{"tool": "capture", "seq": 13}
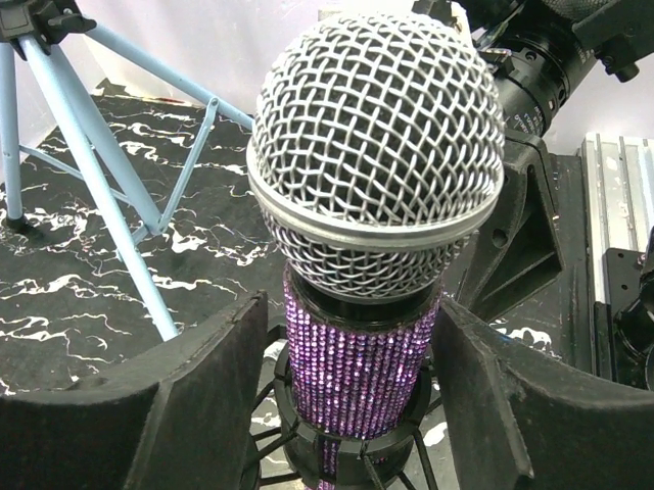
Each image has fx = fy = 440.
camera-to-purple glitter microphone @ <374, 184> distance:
7.2 cm
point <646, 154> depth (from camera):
53.9 cm
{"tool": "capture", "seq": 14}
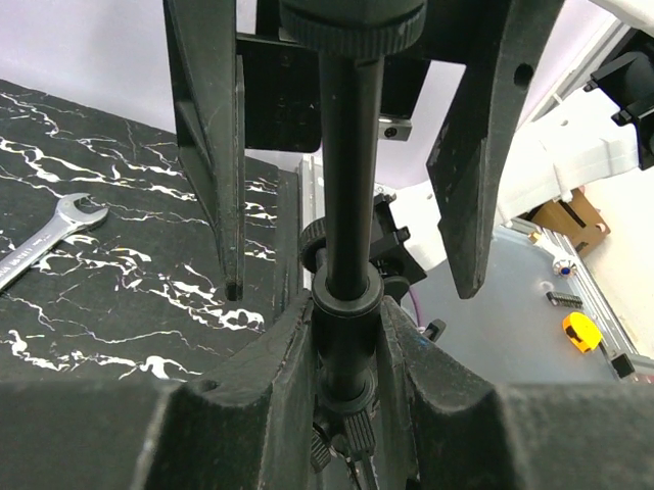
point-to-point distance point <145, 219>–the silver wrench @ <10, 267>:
13.0 cm
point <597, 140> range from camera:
32.3 cm
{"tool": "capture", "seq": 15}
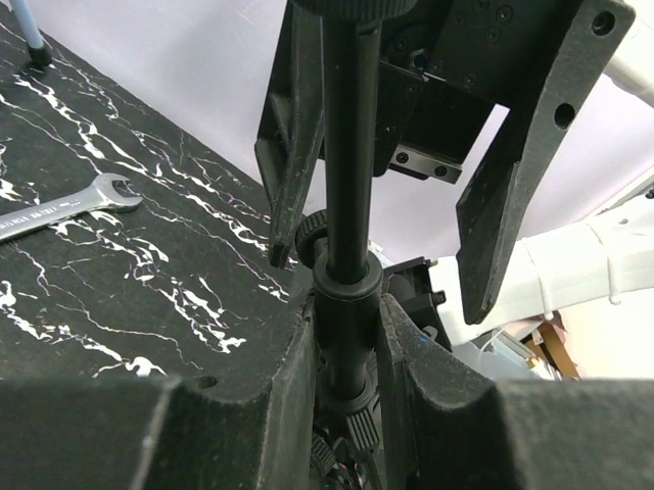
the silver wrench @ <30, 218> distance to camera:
35.0 cm
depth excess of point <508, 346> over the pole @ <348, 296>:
67.3 cm
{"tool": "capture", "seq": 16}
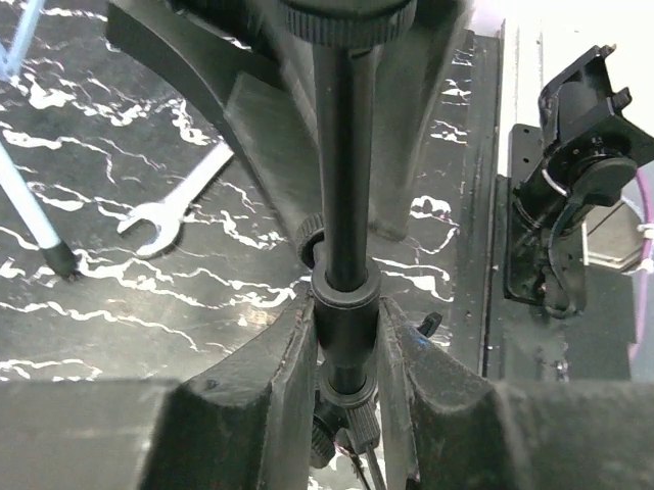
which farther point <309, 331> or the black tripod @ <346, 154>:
point <309, 331>
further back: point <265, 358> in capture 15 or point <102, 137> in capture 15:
point <102, 137> in capture 15
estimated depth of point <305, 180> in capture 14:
65.0 cm
